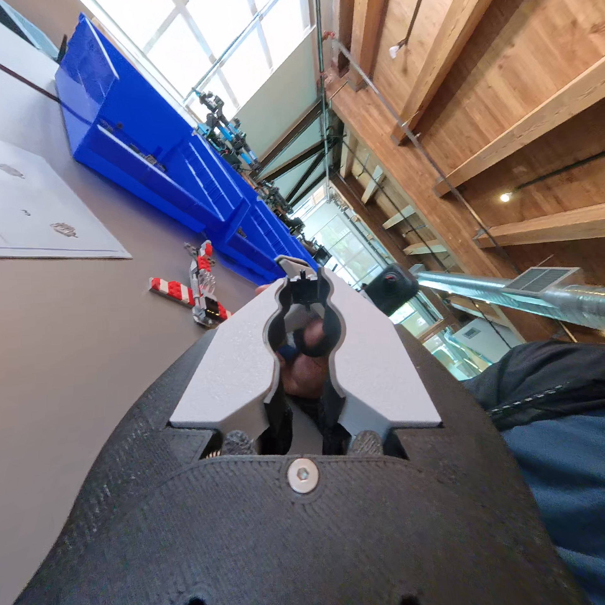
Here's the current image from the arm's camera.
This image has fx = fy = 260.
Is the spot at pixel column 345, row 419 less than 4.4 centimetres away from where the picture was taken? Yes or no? no
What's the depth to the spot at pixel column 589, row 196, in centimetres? 277.7 centimetres
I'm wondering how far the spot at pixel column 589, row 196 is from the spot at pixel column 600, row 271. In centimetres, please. 111.7 centimetres
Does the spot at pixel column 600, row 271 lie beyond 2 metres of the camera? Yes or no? yes
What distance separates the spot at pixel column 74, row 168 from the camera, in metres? 0.280 metres
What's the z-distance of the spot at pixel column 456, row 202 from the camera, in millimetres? 4686 millimetres
